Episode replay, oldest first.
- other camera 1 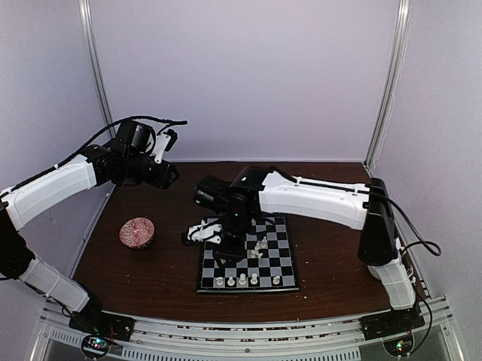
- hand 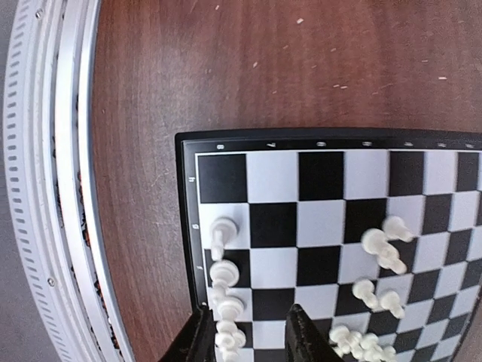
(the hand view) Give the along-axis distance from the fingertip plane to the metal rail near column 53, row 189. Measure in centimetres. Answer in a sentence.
The forward distance from the fingertips along the approach axis to the metal rail near column 53, row 189 is 10.8 cm.
